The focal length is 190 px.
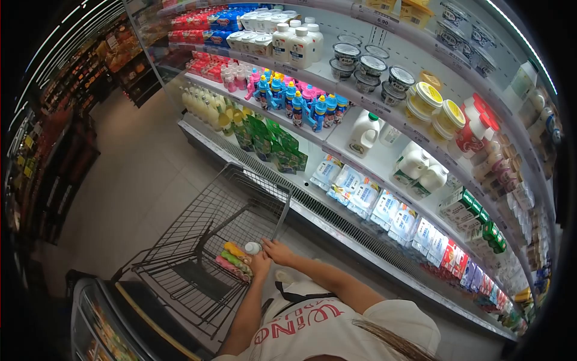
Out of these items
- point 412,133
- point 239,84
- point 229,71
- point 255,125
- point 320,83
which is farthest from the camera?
point 255,125

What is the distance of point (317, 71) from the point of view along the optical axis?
1.813 ft

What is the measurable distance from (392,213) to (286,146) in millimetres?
703

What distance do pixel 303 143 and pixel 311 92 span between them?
51.0cm

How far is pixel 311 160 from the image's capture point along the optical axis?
44.97 inches

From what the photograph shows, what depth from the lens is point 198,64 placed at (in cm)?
100.4

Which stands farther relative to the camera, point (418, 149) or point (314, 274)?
point (418, 149)

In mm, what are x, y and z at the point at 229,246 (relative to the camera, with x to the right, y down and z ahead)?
(-302, 333, 882)

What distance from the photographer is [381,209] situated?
0.858m

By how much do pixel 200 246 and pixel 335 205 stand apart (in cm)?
85.5

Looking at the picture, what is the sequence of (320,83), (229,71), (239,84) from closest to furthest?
(320,83), (229,71), (239,84)

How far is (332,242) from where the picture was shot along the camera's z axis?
1234 millimetres

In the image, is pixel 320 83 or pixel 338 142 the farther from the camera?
pixel 338 142

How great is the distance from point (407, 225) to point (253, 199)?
35.38 inches

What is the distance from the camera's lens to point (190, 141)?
157.3 centimetres

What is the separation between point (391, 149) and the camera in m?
0.817

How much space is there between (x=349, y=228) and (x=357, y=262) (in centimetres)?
33.4

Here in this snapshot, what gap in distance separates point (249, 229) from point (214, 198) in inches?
10.73

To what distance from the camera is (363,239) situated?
0.988 m

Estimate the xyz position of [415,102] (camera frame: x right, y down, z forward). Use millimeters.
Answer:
(366, -228, 400)

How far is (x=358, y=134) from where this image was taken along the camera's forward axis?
69.3 centimetres

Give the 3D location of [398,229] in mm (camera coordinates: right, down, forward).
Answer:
(572, 246, 811)

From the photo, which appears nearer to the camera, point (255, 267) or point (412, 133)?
point (412, 133)
